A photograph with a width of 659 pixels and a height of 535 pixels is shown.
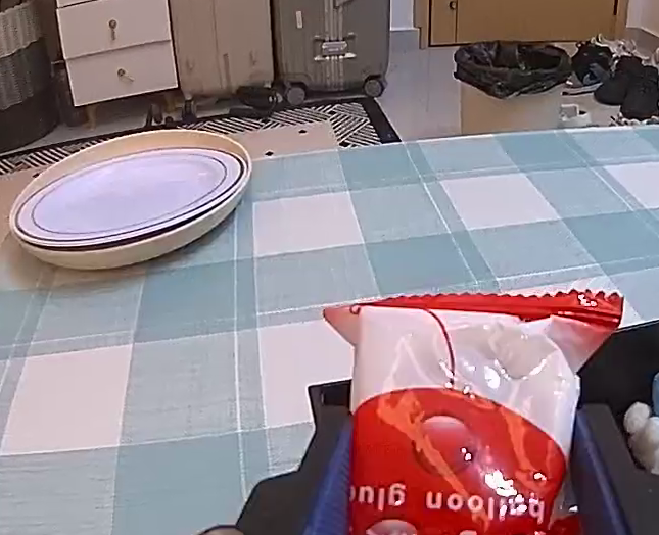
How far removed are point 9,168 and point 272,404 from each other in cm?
175.2

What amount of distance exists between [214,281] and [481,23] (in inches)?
88.87

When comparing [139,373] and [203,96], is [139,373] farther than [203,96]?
No

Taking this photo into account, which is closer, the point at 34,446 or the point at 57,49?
the point at 34,446

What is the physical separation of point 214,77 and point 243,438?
5.569ft

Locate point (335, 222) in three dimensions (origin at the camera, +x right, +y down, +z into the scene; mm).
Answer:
(4, -32, 450)

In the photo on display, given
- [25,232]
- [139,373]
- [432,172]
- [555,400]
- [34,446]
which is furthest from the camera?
[432,172]

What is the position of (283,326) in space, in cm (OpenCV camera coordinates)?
(-2.7, 3.3, 36.0)

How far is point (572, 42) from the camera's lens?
2.394 metres

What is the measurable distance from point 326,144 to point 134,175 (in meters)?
1.161

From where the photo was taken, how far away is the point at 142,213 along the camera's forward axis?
0.462 meters

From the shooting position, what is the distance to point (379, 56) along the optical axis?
1.838 meters

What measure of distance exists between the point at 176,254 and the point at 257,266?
6.4 cm

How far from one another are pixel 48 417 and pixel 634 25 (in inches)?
106.81

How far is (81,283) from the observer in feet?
1.348

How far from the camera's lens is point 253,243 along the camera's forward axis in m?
0.434

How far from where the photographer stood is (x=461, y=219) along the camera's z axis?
0.443 meters

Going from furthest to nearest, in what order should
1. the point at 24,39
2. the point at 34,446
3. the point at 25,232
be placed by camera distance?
the point at 24,39 > the point at 25,232 > the point at 34,446

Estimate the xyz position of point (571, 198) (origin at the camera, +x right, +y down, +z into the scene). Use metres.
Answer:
(0.186, -0.054, 0.458)

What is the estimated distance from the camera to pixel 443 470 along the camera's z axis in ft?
0.341

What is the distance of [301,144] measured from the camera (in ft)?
5.393

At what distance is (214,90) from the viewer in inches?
72.98

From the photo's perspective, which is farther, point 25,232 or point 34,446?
point 25,232
